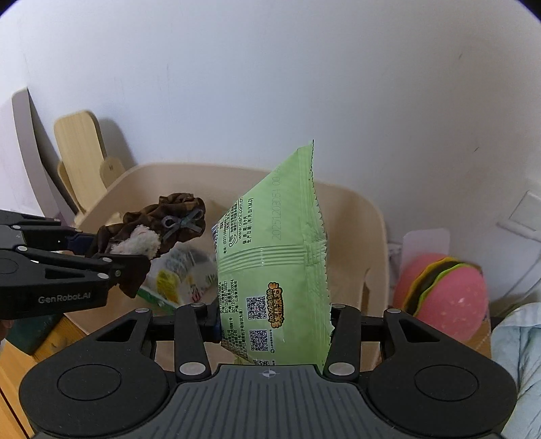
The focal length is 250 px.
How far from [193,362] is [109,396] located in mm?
25

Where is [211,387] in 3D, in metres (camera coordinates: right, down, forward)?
(-0.012, 0.035, 0.050)

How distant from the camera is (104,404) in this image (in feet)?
0.122

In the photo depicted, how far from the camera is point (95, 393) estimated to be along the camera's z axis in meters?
0.039

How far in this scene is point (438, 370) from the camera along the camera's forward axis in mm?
46

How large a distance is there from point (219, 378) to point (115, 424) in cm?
2.8

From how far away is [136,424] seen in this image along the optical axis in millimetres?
34

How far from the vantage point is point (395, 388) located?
4.5cm

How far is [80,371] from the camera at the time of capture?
4.5 centimetres

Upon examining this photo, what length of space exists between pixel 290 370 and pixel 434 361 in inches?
1.59

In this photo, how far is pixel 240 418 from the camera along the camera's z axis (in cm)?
4.1

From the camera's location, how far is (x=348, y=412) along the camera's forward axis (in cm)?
4.1

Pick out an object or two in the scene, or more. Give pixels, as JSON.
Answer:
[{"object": "green snack packet", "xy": [274, 270]}]

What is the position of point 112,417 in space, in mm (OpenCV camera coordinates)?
(-30, 37, 34)
